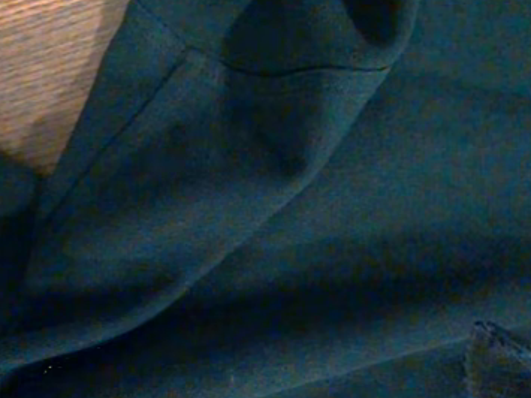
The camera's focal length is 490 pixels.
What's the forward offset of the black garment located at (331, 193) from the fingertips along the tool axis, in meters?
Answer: Projected onto the approach axis, the distance from the fingertips to the black garment located at (331, 193) comes to 0.09 meters.
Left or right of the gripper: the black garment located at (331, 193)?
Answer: The side of the gripper that the black garment located at (331, 193) is on is the right.
